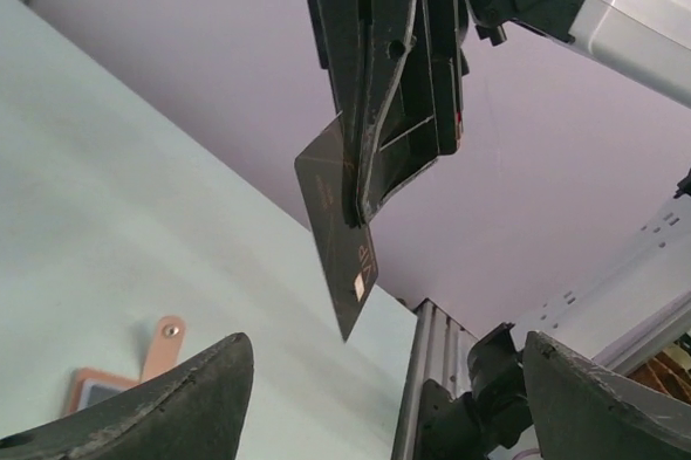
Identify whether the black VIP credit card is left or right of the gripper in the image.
Left
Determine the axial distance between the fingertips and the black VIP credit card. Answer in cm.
Roughly 7.2cm
